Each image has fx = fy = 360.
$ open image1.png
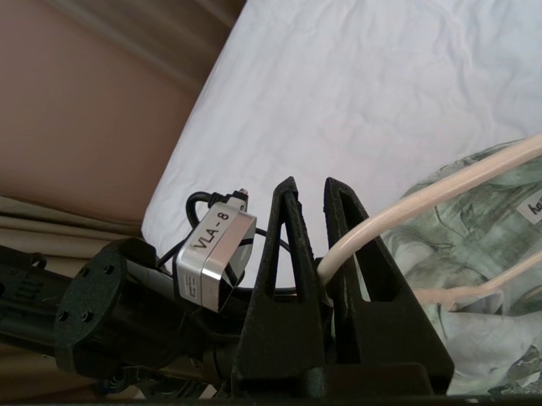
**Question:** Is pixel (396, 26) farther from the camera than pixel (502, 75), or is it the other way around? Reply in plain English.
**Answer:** Of pixel (396, 26) and pixel (502, 75), the one sitting further away is pixel (396, 26).

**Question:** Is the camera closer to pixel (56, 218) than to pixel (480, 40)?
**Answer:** no

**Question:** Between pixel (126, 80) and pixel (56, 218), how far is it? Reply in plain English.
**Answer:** Taking depth into account, pixel (56, 218) and pixel (126, 80) are 61.6 cm apart.

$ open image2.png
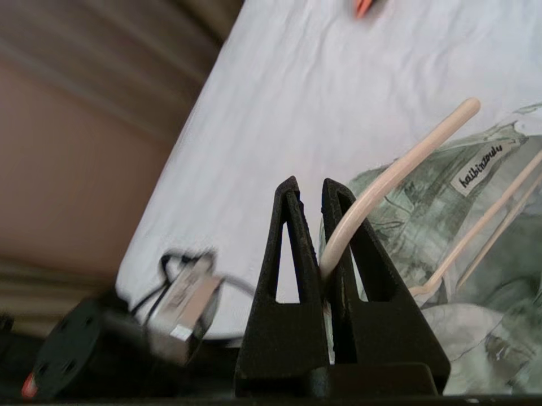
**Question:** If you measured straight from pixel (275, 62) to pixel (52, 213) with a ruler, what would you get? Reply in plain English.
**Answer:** The real-world distance between pixel (275, 62) and pixel (52, 213) is approximately 112.4 cm.

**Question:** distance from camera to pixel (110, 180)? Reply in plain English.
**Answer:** The camera sees pixel (110, 180) at a depth of 155.4 cm.

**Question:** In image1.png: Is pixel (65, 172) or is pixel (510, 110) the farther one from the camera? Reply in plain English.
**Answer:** Depth comparison of pixel (65, 172) and pixel (510, 110): the farther is pixel (65, 172).

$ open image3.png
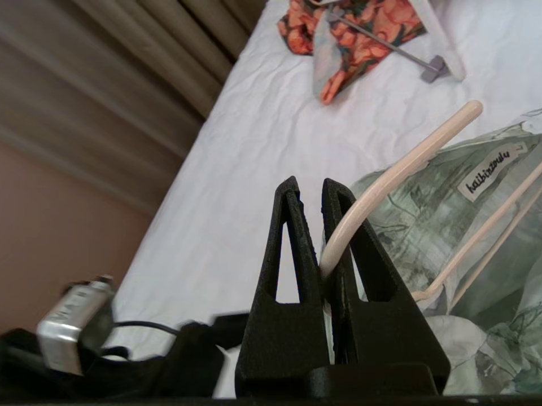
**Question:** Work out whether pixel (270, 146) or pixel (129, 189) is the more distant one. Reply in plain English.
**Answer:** Of the pair pixel (270, 146) and pixel (129, 189), the one farther out is pixel (129, 189).

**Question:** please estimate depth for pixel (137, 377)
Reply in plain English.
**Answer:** From where the picture was taken, pixel (137, 377) is about 25.8 cm away.

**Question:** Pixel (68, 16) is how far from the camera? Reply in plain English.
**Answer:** Measured from the camera, pixel (68, 16) is 134.1 cm away.

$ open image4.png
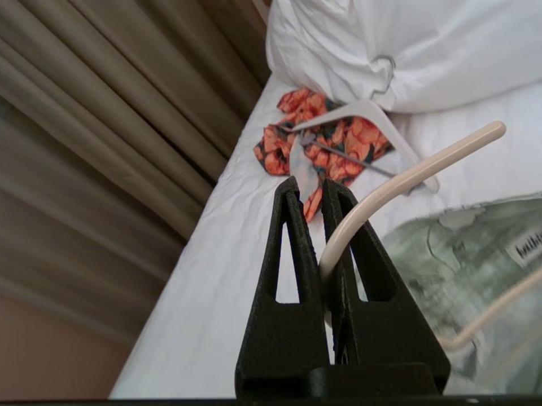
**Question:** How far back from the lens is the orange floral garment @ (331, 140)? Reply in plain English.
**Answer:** The depth of the orange floral garment @ (331, 140) is 87.0 cm.

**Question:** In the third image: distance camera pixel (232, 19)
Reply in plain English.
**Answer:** Pixel (232, 19) appears at a camera distance of 161.1 cm.

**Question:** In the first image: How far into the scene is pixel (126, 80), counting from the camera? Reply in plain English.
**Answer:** Pixel (126, 80) has a depth from the camera of 144.4 cm.

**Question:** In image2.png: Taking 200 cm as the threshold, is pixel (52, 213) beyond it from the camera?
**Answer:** no

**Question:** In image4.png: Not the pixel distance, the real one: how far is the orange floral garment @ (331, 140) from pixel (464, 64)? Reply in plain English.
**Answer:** The segment joining the orange floral garment @ (331, 140) and pixel (464, 64) has a length of 32.3 cm.

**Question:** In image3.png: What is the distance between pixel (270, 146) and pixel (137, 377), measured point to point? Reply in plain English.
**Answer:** Straight-line distance, pixel (270, 146) to pixel (137, 377): 65.9 cm.

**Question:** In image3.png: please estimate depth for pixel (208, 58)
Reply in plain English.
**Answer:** The picture puts pixel (208, 58) at a depth of 160.6 cm.

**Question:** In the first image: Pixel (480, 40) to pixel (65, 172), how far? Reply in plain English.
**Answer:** The Euclidean distance from pixel (480, 40) to pixel (65, 172) measures 146.1 cm.

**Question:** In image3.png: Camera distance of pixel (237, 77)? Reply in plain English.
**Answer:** Pixel (237, 77) sits 104.5 cm from the camera.

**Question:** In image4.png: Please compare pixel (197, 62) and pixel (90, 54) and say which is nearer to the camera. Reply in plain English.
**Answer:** Looking at pixel (197, 62) and pixel (90, 54), what sits nearer the lens is pixel (90, 54).

